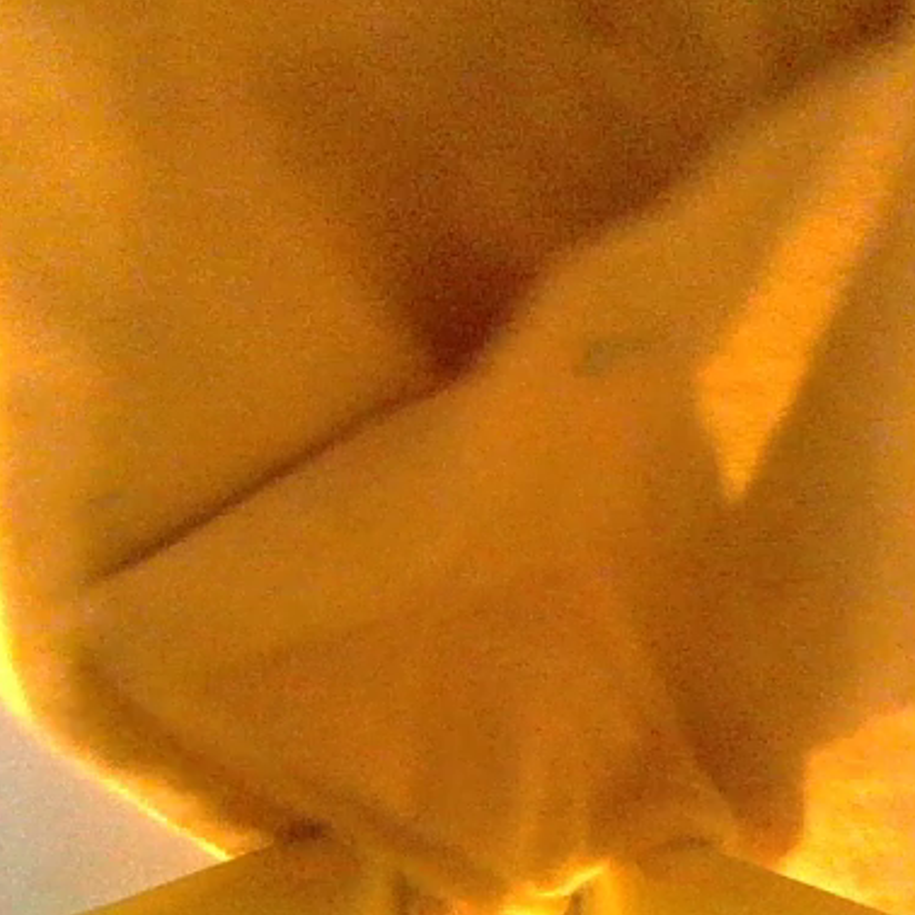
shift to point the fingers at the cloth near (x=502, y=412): 0.00 m to the right / 0.04 m up.
